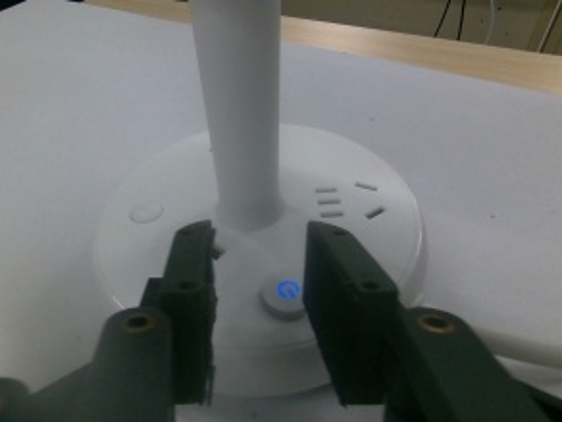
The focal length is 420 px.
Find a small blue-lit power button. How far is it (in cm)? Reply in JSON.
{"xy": [281, 291], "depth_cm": 11.8}
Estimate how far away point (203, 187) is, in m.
0.157
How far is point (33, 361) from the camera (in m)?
0.147
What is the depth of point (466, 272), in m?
0.154
